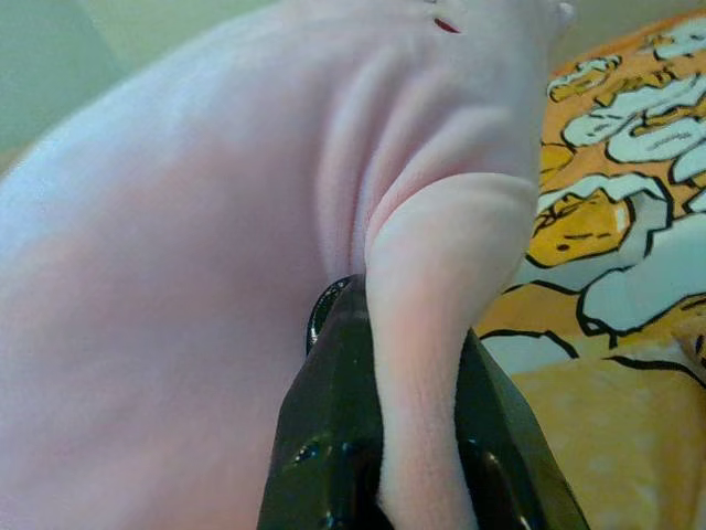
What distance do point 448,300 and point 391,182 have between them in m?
0.04

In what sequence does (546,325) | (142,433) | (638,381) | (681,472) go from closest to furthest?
(142,433) < (681,472) < (638,381) < (546,325)

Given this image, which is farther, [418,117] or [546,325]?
[546,325]

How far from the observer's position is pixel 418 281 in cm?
6.7

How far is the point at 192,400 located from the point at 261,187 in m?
0.05

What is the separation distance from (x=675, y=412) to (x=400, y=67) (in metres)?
0.25

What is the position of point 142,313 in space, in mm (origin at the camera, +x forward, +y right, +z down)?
(92, -43, 10)

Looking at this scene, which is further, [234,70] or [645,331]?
[645,331]

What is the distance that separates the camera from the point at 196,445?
0.09 metres

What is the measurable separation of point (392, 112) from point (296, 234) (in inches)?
1.42

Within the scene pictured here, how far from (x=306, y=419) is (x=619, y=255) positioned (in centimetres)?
42.2

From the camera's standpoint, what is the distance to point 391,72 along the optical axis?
0.11 meters

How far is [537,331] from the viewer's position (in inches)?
14.56

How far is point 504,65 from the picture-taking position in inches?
5.07

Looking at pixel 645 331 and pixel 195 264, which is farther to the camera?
pixel 645 331

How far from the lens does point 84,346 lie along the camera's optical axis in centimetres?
8.9

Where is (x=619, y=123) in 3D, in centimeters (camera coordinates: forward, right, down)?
(62.0, 36.9, -19.2)

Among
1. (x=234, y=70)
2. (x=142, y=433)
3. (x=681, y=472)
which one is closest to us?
(x=142, y=433)

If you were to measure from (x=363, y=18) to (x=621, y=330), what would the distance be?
1.000 ft

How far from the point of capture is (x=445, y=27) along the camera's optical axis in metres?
0.13

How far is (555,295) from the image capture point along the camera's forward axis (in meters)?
0.40

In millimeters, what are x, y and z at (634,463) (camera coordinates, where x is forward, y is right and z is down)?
(237, 148, 105)

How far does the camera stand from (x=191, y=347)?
9.2 cm
